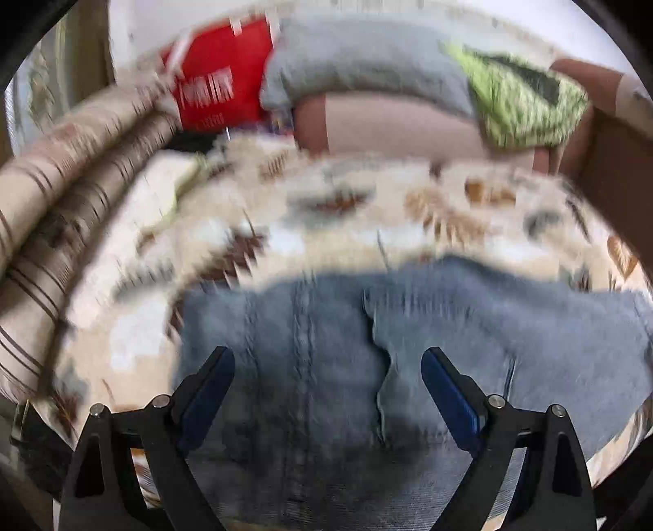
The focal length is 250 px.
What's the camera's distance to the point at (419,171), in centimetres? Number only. 48
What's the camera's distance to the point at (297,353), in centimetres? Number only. 15
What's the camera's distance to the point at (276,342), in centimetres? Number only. 16
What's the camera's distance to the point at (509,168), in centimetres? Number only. 52
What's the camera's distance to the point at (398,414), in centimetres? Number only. 13
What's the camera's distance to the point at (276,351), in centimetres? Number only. 16
